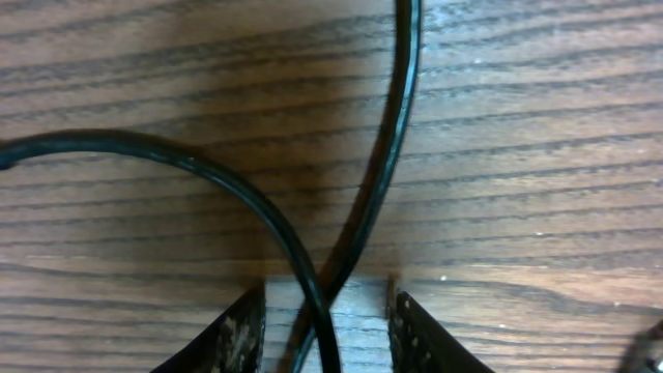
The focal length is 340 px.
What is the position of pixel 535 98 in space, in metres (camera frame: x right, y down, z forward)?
(0.050, -0.022, 0.083)

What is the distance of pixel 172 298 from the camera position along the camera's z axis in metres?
0.10

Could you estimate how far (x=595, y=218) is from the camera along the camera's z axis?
0.305ft

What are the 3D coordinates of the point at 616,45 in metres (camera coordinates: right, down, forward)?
(0.068, -0.034, 0.080)

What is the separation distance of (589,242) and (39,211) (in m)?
0.15

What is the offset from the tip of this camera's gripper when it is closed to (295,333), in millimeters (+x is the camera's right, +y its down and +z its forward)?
(-10, 10, 5)

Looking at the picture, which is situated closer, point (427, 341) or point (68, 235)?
point (427, 341)

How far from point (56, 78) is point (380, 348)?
112 millimetres

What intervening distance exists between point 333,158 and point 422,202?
0.088ft

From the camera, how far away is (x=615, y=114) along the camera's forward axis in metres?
0.09

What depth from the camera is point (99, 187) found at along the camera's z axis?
86 millimetres

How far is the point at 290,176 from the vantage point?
3.41 inches

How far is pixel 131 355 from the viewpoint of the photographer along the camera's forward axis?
3.96 inches

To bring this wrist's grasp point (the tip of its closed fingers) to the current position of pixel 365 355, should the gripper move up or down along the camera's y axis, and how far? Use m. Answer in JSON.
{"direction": "down", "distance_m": 0.018}

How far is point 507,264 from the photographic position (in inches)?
3.79

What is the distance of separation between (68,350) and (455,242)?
4.64 inches

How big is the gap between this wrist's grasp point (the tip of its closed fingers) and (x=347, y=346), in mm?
18

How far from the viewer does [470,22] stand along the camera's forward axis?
3.05 inches

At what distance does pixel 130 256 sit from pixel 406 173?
0.256 feet

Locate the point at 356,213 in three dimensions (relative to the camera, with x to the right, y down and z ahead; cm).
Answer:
(0.6, 0.7, 9.0)

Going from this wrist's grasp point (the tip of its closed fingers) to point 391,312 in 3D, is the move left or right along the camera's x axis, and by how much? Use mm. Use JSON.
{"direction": "right", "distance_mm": 17}

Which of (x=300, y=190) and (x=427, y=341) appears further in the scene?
(x=300, y=190)

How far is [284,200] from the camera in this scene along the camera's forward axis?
0.09 m

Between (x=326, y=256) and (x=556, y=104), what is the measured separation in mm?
71
